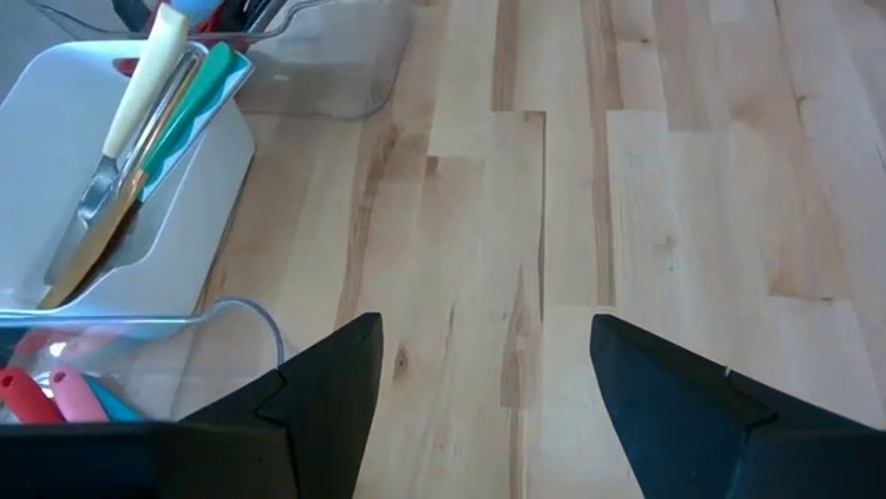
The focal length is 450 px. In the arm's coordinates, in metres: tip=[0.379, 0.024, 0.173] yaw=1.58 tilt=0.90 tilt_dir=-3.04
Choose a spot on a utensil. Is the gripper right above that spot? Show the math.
Utensil: pixel (164, 46)
Where the gripper would land: (501, 440)
Error right in the picture ≈ -0.200 m
Error up in the picture ≈ 0.222 m
Picture right, in the arm's axes = (cos(yaw), sin(yaw)) = (cos(1.58), sin(1.58)) = (-0.009, 1.000)
Picture up, in the arm's axes = (-sin(yaw), cos(yaw)) = (-1.000, -0.009)
Move = error right × picture right + error up × picture up = -0.200 × (-0.009, 1.000) + 0.222 × (-1.000, -0.009) = (-0.220, -0.202) m
Target = tip + move = (0.379, 0.024) + (-0.220, -0.202) = (0.159, -0.178) m
Distance to move = √((-0.220)² + (-0.202)²) = 0.299 m
Lined up (within 0.02 m)? 0.299 ≥ 0.02, so no
